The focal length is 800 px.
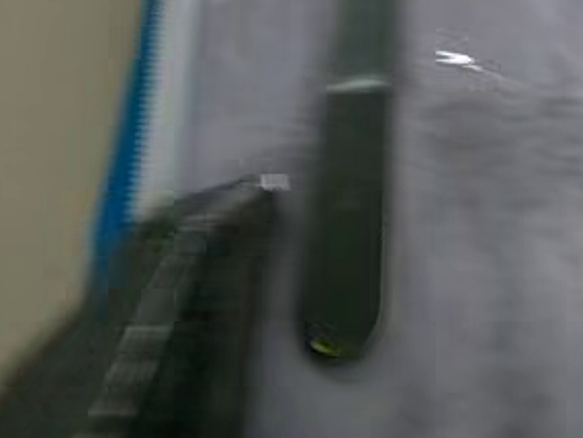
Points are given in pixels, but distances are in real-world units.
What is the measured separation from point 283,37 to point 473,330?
0.173ft

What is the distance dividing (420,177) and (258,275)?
0.03 metres

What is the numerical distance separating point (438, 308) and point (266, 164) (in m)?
0.03

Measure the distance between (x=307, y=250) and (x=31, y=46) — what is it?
2.44 inches

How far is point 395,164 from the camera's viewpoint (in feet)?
0.36

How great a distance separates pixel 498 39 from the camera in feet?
0.39

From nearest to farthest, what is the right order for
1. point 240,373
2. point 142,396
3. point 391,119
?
point 142,396
point 240,373
point 391,119

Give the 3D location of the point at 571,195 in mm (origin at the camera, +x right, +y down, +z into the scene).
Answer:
(38, -3, 105)

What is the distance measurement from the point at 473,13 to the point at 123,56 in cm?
5.6

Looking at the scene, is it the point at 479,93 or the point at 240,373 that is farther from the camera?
the point at 479,93

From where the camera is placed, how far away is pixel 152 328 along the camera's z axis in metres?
0.07

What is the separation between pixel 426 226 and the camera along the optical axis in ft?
0.35

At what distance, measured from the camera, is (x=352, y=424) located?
94 mm

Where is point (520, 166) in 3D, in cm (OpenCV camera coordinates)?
(3.1, -0.7, 10.7)

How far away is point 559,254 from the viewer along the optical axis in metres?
0.10

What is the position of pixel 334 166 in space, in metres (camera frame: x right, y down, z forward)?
(0.006, -0.007, 0.109)

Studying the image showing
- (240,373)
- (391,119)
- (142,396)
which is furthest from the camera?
(391,119)

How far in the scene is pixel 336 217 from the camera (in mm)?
106

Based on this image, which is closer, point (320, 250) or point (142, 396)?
point (142, 396)

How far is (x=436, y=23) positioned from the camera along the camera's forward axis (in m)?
0.12

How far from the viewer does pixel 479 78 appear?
4.51 inches

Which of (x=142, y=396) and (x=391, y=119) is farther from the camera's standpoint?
(x=391, y=119)

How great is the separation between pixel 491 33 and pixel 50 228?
70 millimetres
